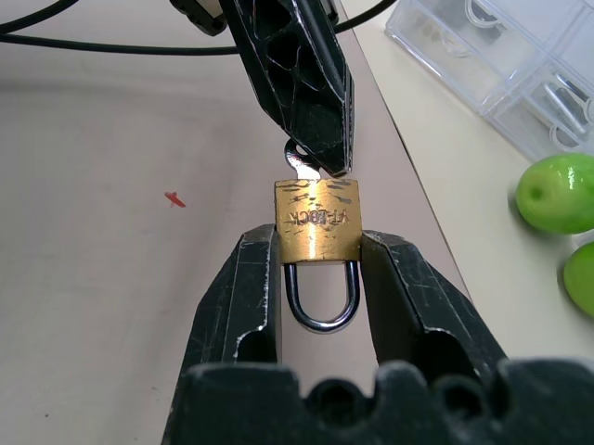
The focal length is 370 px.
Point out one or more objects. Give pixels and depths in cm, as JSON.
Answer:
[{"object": "brass padlock", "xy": [316, 220], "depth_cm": 10.9}, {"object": "key", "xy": [299, 167], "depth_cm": 11.8}]

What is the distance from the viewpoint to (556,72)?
342 millimetres

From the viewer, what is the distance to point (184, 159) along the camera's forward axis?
10.20 inches

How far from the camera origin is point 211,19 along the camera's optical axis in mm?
126

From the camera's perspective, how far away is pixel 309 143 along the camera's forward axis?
0.358 ft

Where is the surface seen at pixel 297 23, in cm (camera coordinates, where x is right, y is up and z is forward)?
(0.1, 5.3, 9.9)

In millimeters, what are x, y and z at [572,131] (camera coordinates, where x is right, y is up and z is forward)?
(276, 90, 361)

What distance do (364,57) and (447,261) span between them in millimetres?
230

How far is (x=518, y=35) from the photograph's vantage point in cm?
34.6

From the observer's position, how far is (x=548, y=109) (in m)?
0.36

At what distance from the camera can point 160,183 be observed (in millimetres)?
245

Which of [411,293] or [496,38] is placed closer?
[411,293]

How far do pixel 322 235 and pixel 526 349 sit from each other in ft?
0.85

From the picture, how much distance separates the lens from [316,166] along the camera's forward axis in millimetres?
117

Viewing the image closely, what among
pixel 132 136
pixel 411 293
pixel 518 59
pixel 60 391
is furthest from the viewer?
pixel 518 59

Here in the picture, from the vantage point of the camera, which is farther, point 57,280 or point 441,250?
point 441,250

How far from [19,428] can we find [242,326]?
17.4cm

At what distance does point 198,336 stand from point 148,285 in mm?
166
